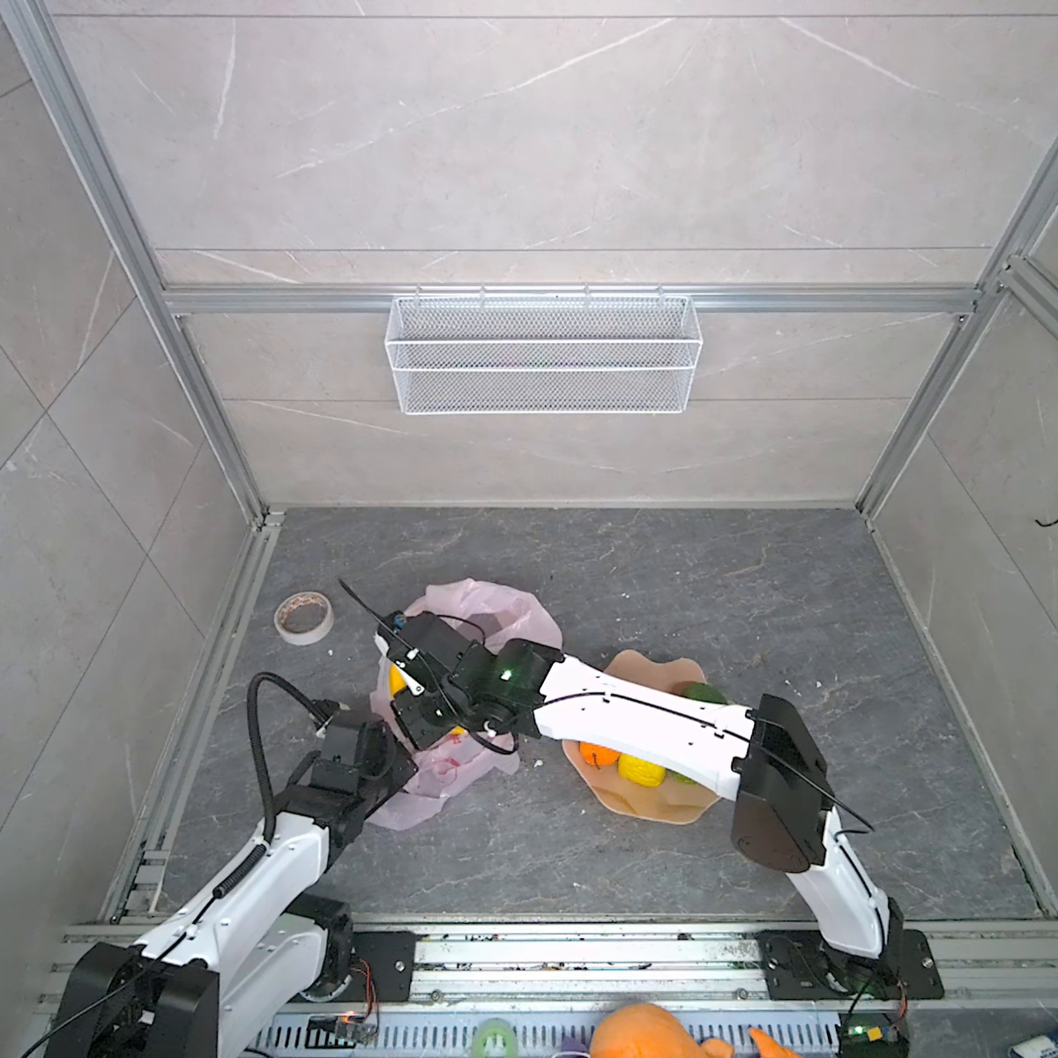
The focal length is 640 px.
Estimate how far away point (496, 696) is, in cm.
57.1
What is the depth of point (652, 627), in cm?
106.0
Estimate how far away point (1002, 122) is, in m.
0.781
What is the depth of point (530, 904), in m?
0.798
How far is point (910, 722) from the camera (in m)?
0.956
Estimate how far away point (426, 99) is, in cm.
75.1
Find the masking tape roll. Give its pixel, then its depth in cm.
(291, 599), 107.3 cm
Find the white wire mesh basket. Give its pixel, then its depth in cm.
(453, 363), 89.8 cm
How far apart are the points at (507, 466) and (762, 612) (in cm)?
51.7
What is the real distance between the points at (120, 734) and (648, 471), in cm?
94.0
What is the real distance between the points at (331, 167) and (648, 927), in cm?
101.9
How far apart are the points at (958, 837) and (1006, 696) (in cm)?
22.4
